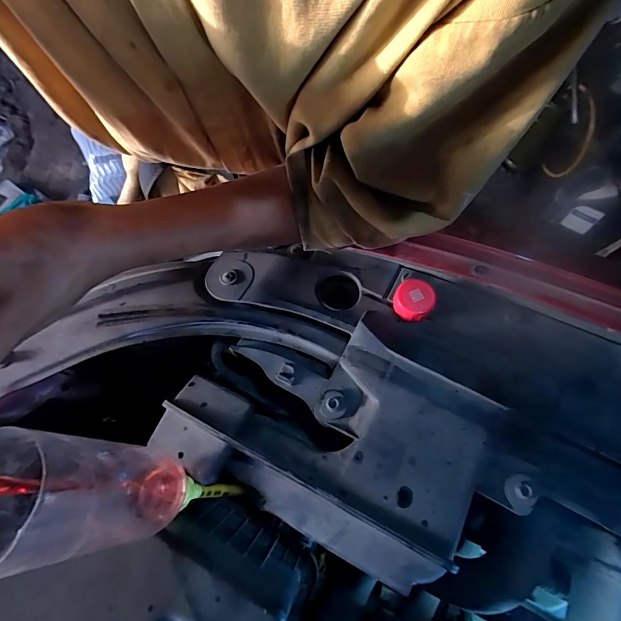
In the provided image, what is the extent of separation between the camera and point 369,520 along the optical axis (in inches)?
10.79

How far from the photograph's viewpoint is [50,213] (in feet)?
0.630

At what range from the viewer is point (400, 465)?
0.291 metres

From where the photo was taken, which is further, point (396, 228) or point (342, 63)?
point (396, 228)

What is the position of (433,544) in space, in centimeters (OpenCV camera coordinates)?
(9.2, 17.3, 26.8)

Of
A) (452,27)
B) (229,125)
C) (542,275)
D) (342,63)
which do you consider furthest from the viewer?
(542,275)

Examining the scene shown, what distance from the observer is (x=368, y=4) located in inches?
6.21

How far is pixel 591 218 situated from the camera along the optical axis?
1.509 meters

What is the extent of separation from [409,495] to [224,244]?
0.235 metres

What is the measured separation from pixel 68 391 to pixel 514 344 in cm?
47.4

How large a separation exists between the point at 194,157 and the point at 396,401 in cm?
25.9

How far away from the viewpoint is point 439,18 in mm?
156

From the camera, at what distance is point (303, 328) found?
369 millimetres

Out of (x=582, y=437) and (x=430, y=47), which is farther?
(x=582, y=437)

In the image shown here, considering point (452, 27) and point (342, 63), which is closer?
point (452, 27)

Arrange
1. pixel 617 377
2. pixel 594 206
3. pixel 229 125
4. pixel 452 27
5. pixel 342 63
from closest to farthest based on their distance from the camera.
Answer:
pixel 452 27
pixel 342 63
pixel 229 125
pixel 617 377
pixel 594 206

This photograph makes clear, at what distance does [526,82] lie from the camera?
0.176 metres

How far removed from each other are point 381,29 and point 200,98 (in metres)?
0.144

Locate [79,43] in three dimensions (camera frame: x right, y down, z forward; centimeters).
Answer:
(-13.3, -15.6, 22.5)

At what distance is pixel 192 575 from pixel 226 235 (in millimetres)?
242

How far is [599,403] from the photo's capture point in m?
0.329

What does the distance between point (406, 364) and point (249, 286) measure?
6.75 inches

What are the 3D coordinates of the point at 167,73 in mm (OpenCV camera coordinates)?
(-89, -151, 241)
